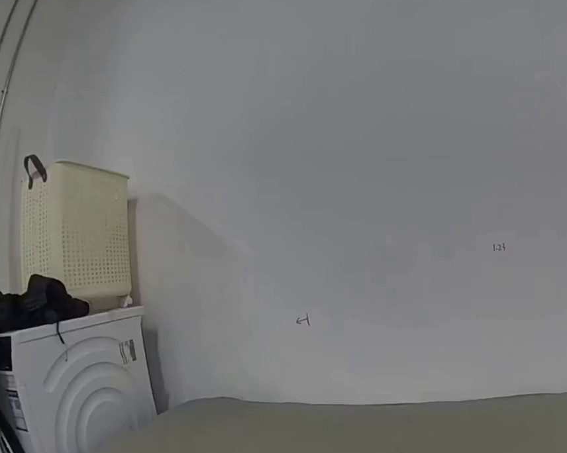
Estimate the distance from the camera to pixel 181,361. In millimetres, please.
=> ~1381 mm
So how far away from us is pixel 392,212 in this picture? In millimetres, please.
=> ~1135 mm
Is it pixel 461,403 or pixel 482,143 that's farther from the camera?
=> Pixel 482,143
How big is the depth gap between pixel 197,157 and pixel 458,350? In millimetres, please.
=> ~439 mm
What's the distance to pixel 183,325 from the camera position? In millimetres, please.
=> ~1390 mm
Quick check: how far is pixel 392,212 from pixel 183,325? In millimetres, please.
=> ~866 mm
